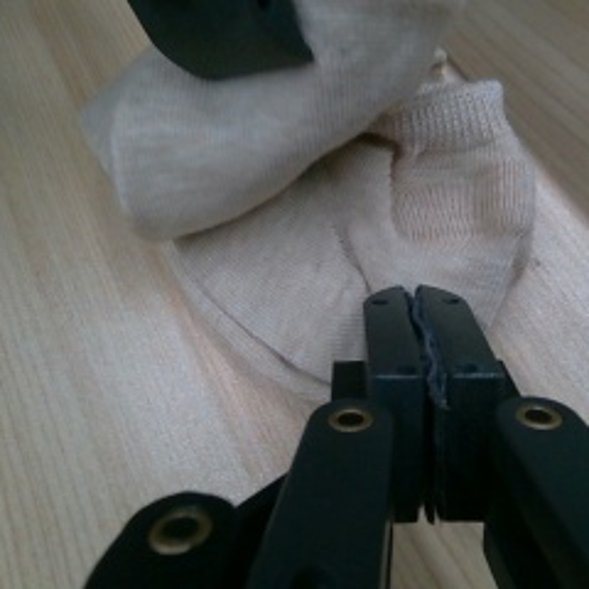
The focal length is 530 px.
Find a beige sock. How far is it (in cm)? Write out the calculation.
Pixel: (406, 214)
Edge pixels: (231, 345), (528, 159)
Span in pixels = sqrt((528 - 231)^2 + (345 - 159)^2) = 350 px
Physical span: about 7.3 cm
Depth = focal length * physical span / span in pixels = 530 * 7.3 / 350 = 11.1 cm
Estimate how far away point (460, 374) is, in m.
0.07
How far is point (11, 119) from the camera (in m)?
0.15
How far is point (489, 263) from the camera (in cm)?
10.1
